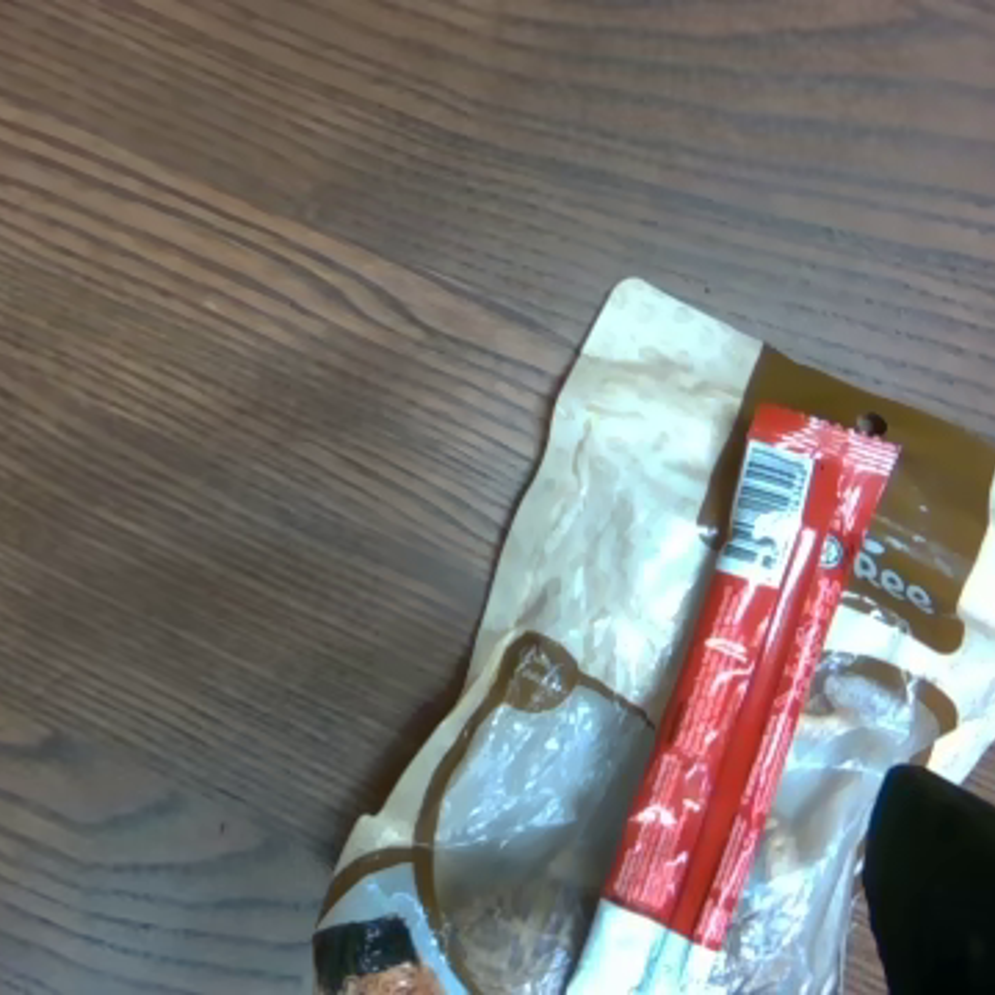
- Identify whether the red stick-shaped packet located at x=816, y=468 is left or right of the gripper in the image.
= right
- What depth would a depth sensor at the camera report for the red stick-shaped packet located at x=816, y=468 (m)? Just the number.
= 0.212
